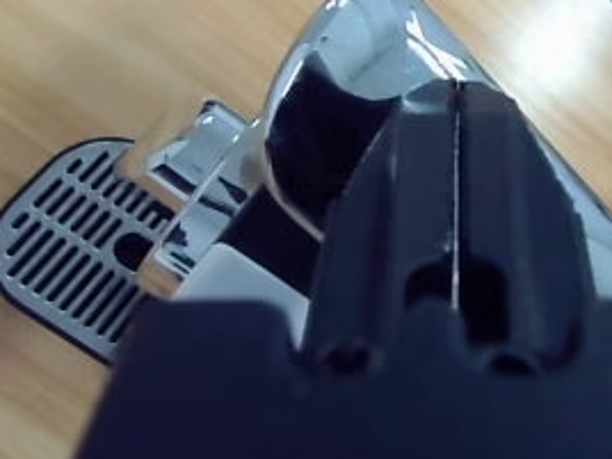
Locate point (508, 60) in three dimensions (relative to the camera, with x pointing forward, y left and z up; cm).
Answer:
(43.5, -13.5, 11.3)

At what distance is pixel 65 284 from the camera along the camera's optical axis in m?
0.308

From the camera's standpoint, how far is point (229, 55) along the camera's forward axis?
14.84 inches

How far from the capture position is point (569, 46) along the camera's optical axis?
45.6cm

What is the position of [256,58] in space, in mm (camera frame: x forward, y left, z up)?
(382, 28, 96)

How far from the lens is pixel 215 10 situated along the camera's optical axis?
0.381 meters

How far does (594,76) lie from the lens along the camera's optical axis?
0.457 meters

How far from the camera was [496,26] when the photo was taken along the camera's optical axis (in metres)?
0.439

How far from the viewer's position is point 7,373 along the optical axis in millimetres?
318

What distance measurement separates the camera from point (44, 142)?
34.1cm

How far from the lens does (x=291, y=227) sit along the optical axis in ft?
0.448
